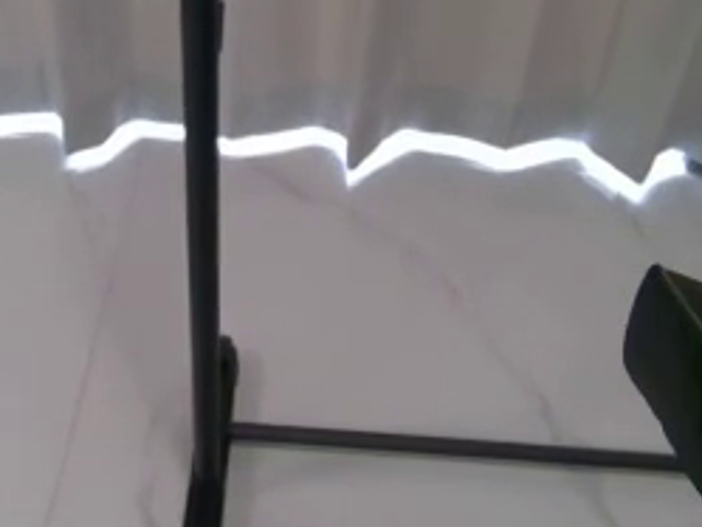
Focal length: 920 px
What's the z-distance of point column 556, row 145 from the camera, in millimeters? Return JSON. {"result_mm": 1448}
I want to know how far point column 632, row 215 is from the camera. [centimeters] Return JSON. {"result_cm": 139.0}
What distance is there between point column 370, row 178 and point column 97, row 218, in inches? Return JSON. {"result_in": 16.3}
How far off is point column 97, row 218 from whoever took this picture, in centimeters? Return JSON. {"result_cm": 125.4}
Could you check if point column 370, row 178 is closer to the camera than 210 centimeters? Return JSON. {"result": true}
